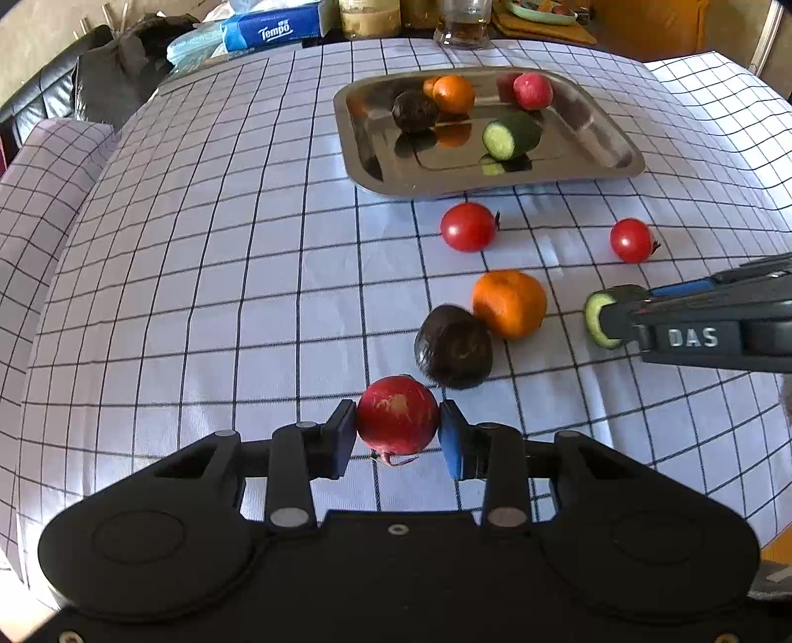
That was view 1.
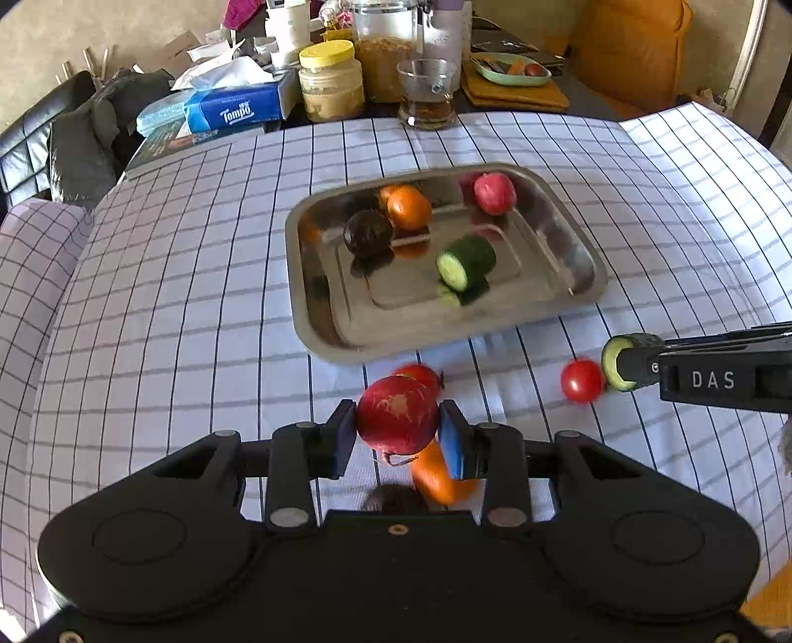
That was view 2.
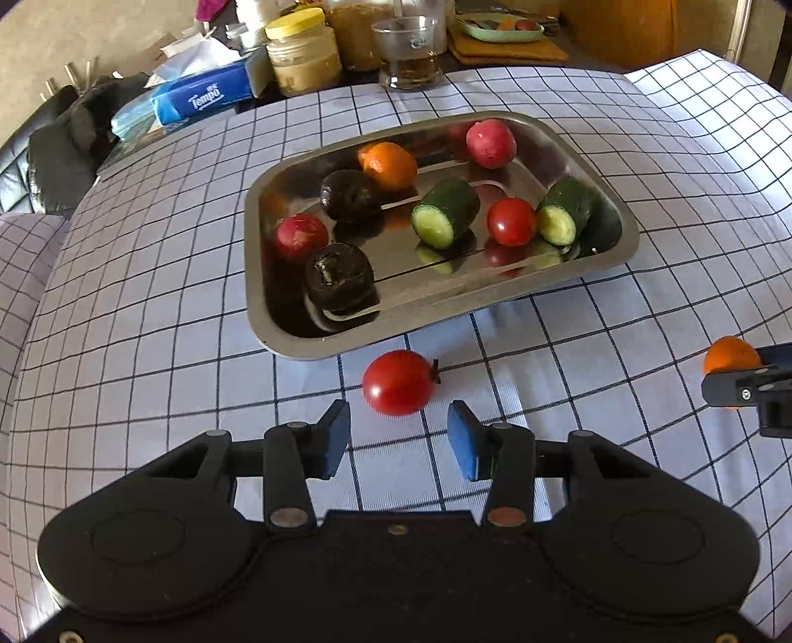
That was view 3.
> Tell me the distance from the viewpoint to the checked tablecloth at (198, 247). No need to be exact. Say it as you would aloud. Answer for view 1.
twenty-six centimetres
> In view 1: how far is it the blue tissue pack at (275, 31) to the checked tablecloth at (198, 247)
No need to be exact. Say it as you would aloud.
forty centimetres
